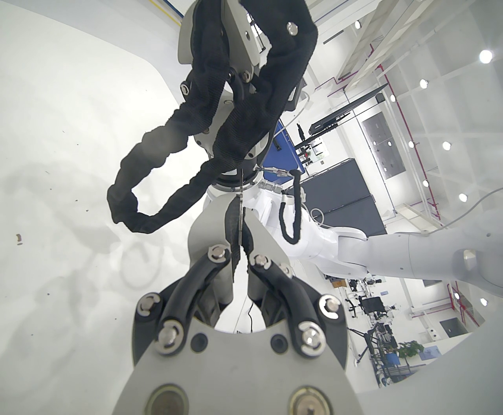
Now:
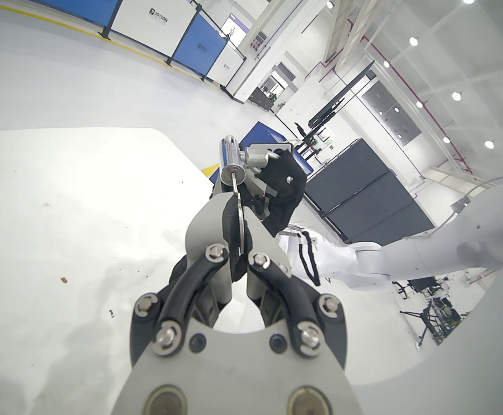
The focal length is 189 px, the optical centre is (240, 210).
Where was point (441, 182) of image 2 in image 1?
[410, 220]
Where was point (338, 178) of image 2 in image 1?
[322, 192]
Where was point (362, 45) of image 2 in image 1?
[376, 74]
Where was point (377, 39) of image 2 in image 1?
[391, 71]
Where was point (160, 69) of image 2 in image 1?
[175, 29]
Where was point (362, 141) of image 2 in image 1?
[353, 161]
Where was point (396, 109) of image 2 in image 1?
[389, 143]
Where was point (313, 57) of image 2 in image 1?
[328, 71]
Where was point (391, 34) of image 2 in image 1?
[405, 71]
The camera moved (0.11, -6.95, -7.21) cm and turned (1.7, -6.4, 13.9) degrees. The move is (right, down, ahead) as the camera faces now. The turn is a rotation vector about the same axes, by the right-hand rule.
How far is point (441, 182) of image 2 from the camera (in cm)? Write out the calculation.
Same point in image 1: (410, 220)
Lens distortion: too large to triangulate
Depth ≈ 493.4 cm
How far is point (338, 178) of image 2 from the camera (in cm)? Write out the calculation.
Same point in image 1: (322, 192)
Lens distortion: small
With the camera's turn undone = (322, 192) rotated by (-1.7, 6.4, -13.9) degrees = (341, 174)
Disparity in y = 174 - 178 = -4 px, too small to triangulate
Depth ≈ 363.0 cm
